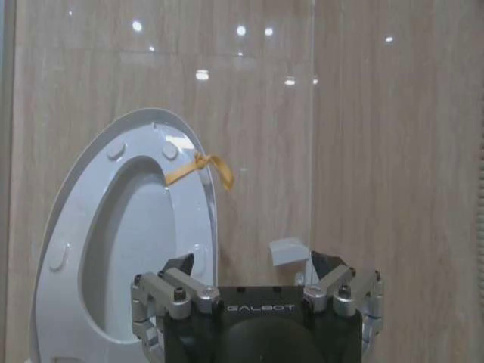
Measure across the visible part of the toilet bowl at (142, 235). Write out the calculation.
Real size: about 38.1 cm
Edges: (44, 235), (216, 235)
Apparent size = 216 - 44 = 172 px
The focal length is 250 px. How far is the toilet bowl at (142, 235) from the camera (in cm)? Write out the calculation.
Distance from the camera = focal length * real size / apparent size = 250 * 38.1 / 172 = 55.4 cm
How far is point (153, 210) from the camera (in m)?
0.595
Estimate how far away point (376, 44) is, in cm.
44.1
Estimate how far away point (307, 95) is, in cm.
85.1
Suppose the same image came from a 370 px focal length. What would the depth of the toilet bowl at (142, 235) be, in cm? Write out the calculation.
Distance from the camera = focal length * real size / apparent size = 370 * 38.1 / 172 = 82.0 cm
